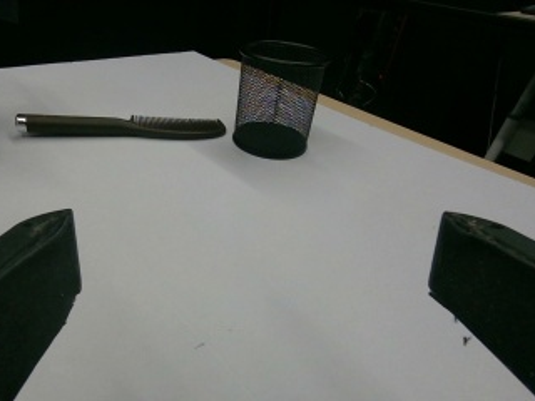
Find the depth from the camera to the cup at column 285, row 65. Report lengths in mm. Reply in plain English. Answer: The cup at column 285, row 65 appears at a camera distance of 323 millimeters.
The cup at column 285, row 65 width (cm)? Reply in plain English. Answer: The real width of the cup at column 285, row 65 is roughly 7.6 centimeters.
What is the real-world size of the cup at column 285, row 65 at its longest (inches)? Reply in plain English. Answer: The overall length of the cup at column 285, row 65 works out to 4.8 inches.
